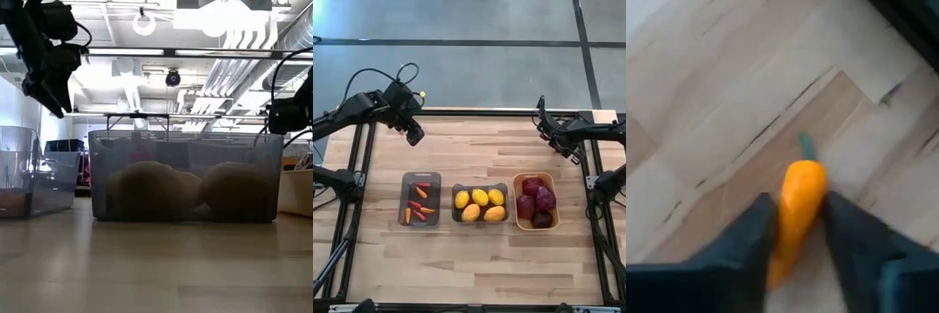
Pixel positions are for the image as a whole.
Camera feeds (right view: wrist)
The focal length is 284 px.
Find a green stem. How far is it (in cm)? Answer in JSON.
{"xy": [803, 142], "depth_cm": 10.8}
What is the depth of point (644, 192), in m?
0.110
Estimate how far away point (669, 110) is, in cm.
11.0
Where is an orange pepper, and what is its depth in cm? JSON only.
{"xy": [796, 204], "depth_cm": 9.6}
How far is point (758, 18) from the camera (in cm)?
10.9
